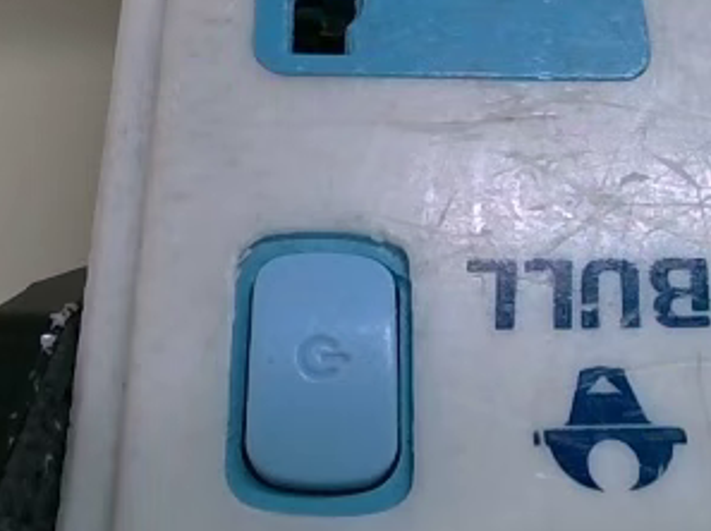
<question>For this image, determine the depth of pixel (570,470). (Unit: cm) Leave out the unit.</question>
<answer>7</answer>
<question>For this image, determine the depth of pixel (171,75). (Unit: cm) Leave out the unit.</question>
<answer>8</answer>
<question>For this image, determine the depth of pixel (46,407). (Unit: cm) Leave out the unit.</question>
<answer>7</answer>
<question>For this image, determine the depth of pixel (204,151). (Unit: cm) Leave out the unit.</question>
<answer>8</answer>
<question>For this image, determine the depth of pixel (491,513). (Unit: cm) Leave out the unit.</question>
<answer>7</answer>
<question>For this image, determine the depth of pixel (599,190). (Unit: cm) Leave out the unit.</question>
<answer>8</answer>
